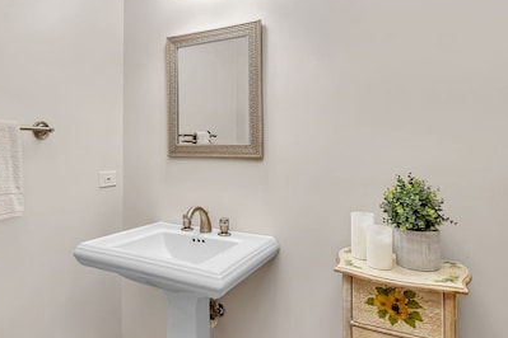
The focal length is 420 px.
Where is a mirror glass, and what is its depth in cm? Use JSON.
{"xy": [215, 93], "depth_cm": 201.4}
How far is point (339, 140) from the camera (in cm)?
171.7
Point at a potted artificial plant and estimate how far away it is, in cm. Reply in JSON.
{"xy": [415, 223], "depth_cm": 137.1}
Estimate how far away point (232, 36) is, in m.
1.935
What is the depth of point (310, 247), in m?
1.780
